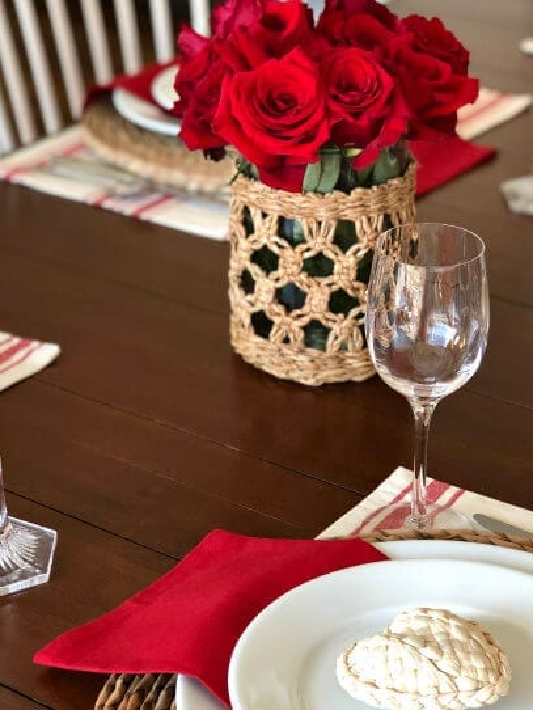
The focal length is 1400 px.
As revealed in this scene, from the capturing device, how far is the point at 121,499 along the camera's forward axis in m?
0.97

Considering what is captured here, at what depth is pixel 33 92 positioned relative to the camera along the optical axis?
4.13 meters

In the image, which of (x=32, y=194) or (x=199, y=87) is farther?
(x=32, y=194)

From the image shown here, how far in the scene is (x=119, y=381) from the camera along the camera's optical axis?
1128 mm

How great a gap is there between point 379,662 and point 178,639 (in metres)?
0.13

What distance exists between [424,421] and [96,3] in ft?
4.16

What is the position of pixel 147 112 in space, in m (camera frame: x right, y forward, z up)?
(-0.13, 1.52, 0.26)

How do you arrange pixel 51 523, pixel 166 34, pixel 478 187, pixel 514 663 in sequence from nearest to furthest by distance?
1. pixel 514 663
2. pixel 51 523
3. pixel 478 187
4. pixel 166 34

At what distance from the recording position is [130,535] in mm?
925

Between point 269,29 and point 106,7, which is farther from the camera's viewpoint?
point 106,7

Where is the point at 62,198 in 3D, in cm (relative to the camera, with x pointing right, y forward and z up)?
(-21, 146, 16)

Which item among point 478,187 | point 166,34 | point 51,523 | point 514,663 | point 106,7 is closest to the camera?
point 514,663

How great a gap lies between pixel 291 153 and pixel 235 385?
218mm

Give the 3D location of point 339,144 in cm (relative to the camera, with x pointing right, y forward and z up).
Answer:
(5, 102, 15)

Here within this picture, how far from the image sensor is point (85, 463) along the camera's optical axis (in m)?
1.01

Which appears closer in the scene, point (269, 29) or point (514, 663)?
point (514, 663)

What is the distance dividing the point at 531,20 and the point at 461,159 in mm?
520

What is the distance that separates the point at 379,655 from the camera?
2.19ft

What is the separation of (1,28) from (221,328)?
0.83 metres

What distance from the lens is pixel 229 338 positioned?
3.92 feet

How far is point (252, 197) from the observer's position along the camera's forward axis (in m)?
1.06

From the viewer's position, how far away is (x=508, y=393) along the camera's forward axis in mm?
1104

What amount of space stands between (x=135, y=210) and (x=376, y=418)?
462 millimetres
